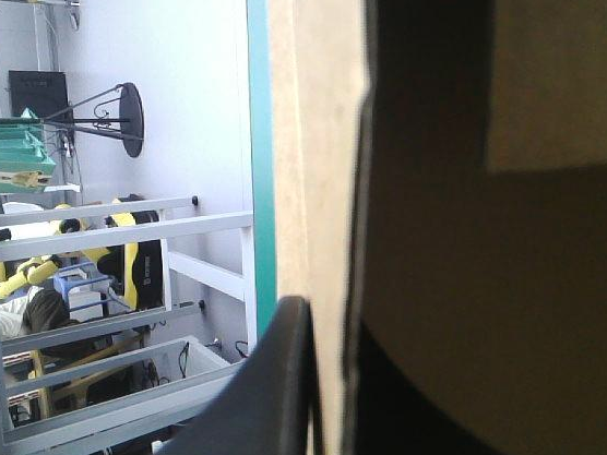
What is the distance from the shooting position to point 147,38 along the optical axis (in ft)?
10.488

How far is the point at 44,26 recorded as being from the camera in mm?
5036

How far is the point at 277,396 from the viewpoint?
7.9 cm

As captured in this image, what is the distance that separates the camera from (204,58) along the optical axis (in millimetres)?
2626

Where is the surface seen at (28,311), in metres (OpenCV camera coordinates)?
(-1.662, 0.505, 3.376)

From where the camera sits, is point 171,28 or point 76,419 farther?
point 171,28

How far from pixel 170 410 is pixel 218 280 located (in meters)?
0.576

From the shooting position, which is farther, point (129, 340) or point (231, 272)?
point (129, 340)

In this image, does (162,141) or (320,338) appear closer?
(320,338)

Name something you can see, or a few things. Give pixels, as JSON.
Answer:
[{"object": "upright board wall", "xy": [308, 120]}]

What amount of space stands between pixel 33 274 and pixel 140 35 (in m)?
1.543

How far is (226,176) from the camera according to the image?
2559mm

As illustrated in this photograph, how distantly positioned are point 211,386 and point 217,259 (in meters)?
0.647

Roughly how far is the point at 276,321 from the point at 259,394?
0.079ft

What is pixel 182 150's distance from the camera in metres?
2.941

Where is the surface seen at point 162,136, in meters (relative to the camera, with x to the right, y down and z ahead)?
(-0.832, -0.536, 3.172)

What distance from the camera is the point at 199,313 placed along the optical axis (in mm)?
2814

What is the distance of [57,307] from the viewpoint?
3471 millimetres
